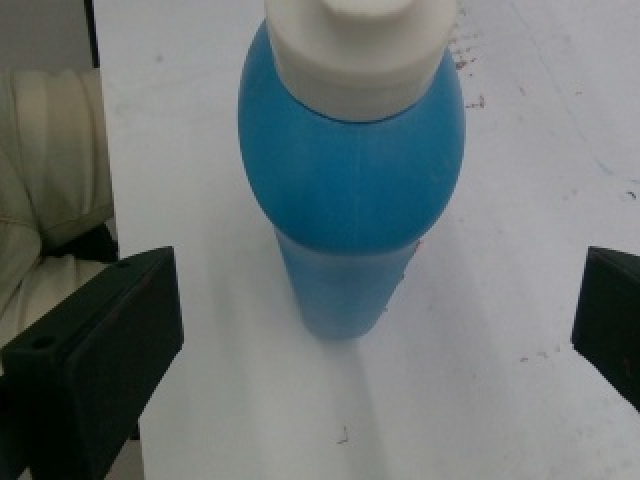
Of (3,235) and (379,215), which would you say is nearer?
(379,215)

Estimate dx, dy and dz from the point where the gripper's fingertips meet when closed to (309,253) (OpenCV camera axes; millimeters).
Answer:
(-15, -4, -20)

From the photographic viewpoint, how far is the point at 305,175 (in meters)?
0.081

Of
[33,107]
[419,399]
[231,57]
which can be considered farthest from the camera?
[33,107]

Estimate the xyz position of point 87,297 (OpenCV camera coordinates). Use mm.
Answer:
(-40, 10, 76)

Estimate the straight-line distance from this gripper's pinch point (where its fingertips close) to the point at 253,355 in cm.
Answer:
14.4

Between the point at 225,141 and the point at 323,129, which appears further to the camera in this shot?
the point at 225,141

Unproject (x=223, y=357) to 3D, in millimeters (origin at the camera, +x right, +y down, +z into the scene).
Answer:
(-52, 63, 235)

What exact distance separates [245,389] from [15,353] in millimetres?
180

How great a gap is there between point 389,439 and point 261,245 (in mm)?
126

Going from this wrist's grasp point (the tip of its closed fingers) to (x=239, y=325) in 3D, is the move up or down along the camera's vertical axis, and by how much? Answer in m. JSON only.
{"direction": "down", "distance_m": 0.040}

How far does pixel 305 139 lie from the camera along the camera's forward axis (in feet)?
0.257

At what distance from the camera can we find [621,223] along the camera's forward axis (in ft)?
0.866

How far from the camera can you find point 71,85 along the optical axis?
437 mm

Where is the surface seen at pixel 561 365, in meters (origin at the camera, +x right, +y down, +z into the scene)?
(0.133, 0.069, 0.234)

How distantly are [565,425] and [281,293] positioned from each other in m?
0.167

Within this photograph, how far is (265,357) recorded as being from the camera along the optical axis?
0.235m

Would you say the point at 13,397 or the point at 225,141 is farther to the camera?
the point at 225,141

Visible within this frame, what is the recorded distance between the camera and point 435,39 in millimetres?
63

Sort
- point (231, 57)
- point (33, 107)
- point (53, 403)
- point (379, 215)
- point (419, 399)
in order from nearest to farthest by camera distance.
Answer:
1. point (53, 403)
2. point (379, 215)
3. point (419, 399)
4. point (231, 57)
5. point (33, 107)

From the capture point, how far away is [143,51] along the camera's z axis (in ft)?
1.003

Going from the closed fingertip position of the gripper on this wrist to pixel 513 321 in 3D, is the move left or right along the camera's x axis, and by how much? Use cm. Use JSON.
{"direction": "right", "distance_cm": 9.7}

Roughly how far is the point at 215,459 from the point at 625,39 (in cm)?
39.5

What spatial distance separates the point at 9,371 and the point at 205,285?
0.189 metres

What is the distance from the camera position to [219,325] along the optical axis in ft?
0.790

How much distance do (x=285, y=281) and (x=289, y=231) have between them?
16.3 centimetres

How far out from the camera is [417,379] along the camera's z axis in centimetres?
23.1
